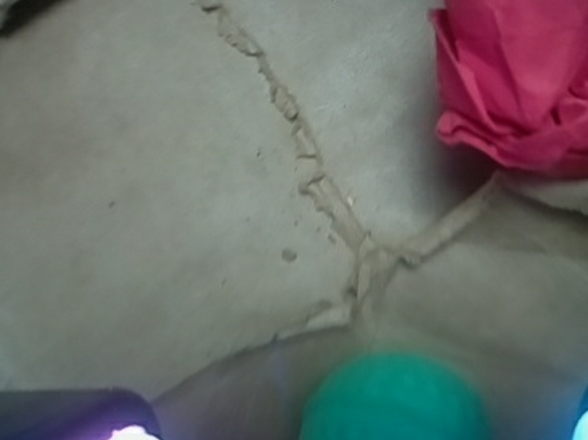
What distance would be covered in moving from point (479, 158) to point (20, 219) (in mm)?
119

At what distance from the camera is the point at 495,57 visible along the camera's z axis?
0.275 ft

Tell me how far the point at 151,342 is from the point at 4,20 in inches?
3.57

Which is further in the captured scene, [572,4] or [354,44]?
[354,44]

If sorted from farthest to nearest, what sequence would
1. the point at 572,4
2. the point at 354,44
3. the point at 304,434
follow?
the point at 354,44
the point at 304,434
the point at 572,4

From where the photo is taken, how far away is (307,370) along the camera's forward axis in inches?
5.19

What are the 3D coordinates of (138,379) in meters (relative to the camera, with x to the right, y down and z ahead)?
(-0.040, 0.041, 0.138)

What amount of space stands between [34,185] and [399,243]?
0.095m

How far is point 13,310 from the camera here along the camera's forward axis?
5.55 inches

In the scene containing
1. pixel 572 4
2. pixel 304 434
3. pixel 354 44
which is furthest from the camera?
pixel 354 44

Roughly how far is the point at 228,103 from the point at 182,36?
0.83 inches

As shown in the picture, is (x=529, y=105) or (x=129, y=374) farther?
(x=129, y=374)

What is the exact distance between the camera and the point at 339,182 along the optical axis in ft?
0.440

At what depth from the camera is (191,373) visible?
13.7cm

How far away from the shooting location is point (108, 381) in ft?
0.456

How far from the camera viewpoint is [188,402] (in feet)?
0.446

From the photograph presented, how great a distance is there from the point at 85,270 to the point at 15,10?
0.234ft

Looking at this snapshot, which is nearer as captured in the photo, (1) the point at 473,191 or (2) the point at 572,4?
(2) the point at 572,4

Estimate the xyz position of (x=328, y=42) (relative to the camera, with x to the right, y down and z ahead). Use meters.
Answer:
(0.009, -0.045, 0.135)

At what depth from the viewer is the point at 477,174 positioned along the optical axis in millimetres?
130

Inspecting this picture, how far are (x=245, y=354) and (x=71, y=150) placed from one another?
0.069m

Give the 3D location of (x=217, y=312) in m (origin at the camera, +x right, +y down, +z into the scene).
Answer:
(-0.020, 0.024, 0.137)

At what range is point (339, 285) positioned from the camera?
0.133 metres
